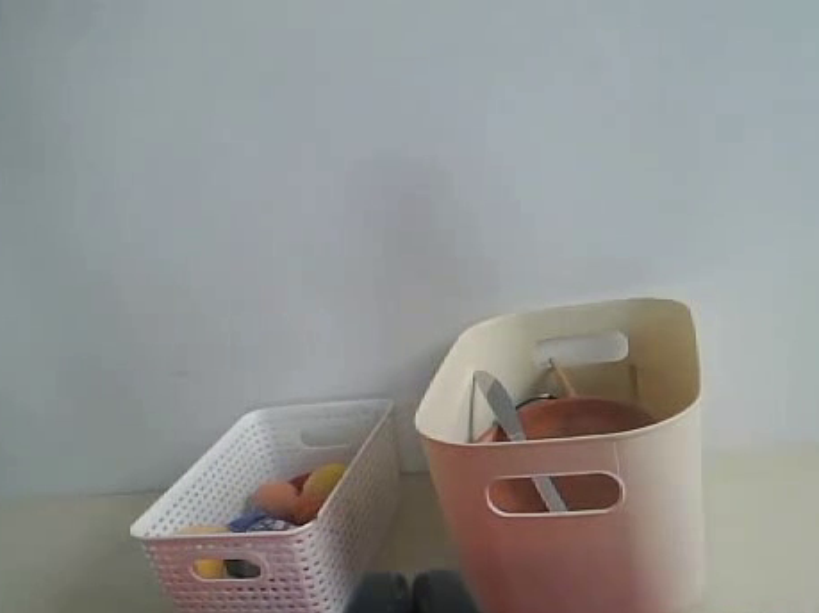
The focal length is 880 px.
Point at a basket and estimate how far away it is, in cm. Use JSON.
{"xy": [313, 565], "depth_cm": 59.8}
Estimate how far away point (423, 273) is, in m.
0.735
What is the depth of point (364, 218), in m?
0.726
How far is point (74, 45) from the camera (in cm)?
72.2
